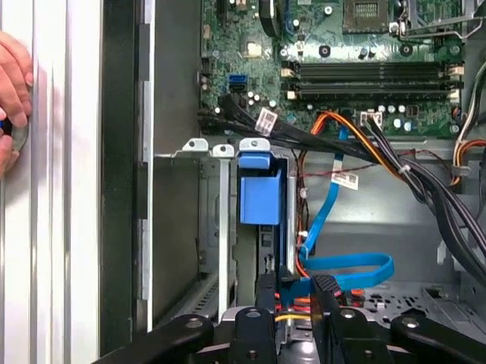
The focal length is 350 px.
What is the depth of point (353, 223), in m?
0.35
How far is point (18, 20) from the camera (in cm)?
39.0
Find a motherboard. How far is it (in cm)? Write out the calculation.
Location: (349, 27)
Edge pixels: (202, 32), (463, 39)
Span in the image = √((463 - 202)² + (39 - 32)²) = 261 px
Physical span ≈ 24.6 cm
Distance from the camera = focal length · physical span / span in the image = 350 · 24.6 / 261 = 33.0 cm
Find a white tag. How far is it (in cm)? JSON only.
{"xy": [267, 118], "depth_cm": 26.6}
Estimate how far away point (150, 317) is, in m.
0.19
